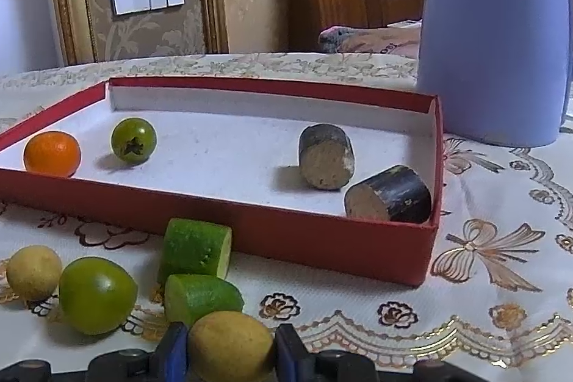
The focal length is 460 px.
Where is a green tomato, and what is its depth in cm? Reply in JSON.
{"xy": [133, 136], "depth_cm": 32.1}
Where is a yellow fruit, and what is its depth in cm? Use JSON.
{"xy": [231, 348], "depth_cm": 13.1}
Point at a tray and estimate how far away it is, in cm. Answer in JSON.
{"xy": [224, 161], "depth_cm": 32.5}
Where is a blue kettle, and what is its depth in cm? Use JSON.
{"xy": [499, 59], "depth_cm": 30.6}
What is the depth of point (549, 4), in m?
0.27
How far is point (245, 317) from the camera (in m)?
0.14
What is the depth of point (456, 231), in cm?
23.6
